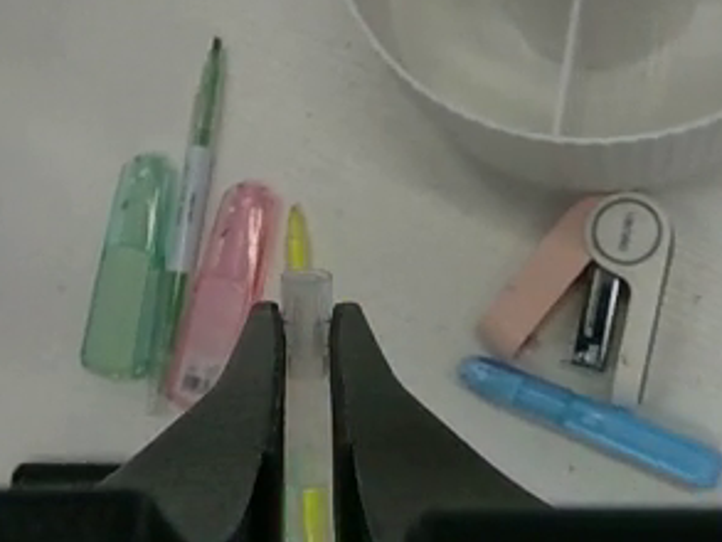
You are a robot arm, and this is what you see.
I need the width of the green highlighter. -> That'd be about 0.025 m.
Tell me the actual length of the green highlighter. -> I make the green highlighter about 0.086 m.
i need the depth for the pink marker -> That's 0.351 m.
